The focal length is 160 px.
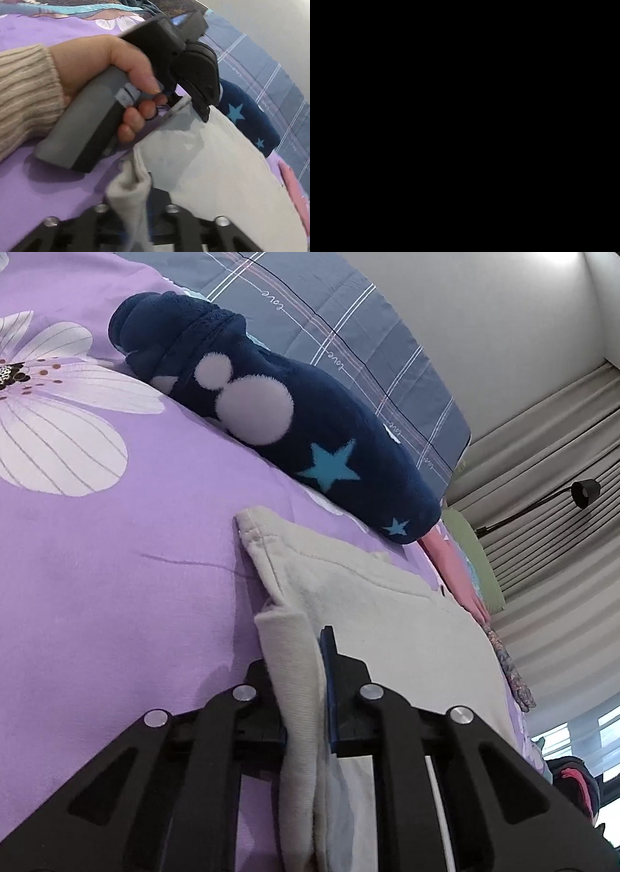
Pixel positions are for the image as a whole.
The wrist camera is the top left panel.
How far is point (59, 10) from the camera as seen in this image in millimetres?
340

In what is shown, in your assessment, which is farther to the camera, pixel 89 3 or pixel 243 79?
pixel 243 79

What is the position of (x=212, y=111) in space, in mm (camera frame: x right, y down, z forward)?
(100, -25, 272)

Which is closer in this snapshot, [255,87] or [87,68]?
[87,68]

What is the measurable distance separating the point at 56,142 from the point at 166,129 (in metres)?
0.110

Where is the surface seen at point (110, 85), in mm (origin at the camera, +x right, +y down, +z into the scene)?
(-30, -28, 107)

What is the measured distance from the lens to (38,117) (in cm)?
8.8

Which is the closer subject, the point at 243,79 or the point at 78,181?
the point at 78,181

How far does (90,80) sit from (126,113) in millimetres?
36

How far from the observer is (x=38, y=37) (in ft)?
0.712

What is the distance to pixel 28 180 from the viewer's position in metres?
0.078

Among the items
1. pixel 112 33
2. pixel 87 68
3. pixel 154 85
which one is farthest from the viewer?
pixel 112 33

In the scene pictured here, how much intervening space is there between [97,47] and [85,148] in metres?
0.069

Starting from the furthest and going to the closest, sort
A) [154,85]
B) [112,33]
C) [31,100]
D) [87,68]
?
[112,33]
[154,85]
[87,68]
[31,100]

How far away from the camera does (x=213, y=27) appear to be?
0.863 meters

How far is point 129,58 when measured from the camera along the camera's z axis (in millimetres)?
109

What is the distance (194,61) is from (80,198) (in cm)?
13.2

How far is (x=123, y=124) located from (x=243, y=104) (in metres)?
0.339

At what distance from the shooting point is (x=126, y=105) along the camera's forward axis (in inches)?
4.67

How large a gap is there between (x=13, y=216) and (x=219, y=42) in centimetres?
107.2

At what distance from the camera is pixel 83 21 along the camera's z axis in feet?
1.205

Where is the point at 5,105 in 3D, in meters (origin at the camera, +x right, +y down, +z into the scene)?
(-0.086, -0.014, 0.066)

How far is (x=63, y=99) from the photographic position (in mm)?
98
